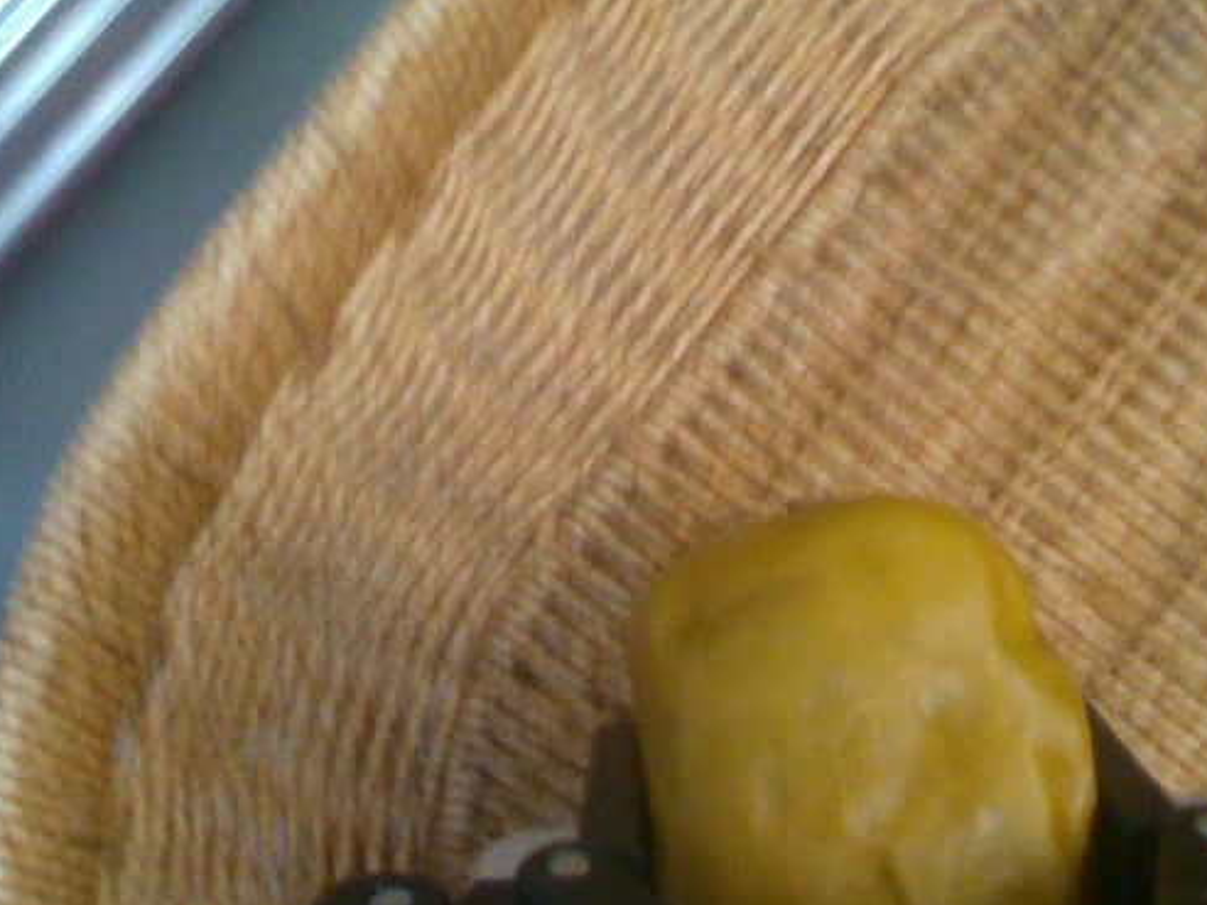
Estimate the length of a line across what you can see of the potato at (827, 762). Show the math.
True size ≈ 4.7 cm
Edge pixels: (643, 777), (1093, 741)
Size in pixels = √((1093 − 643)² + (777 − 741)²) = 451 px
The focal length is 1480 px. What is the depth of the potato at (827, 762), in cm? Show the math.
Distance from the camera = focal length × true size ÷ size in pixels = 1480 × 4.7 ÷ 451 = 15.4 cm
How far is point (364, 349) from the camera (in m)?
0.229
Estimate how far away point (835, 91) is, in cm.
25.4
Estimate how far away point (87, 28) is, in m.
0.413
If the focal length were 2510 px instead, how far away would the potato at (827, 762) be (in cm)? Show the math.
Distance from the camera = focal length × true size ÷ size in pixels = 2510 × 4.7 ÷ 451 = 26.2 cm
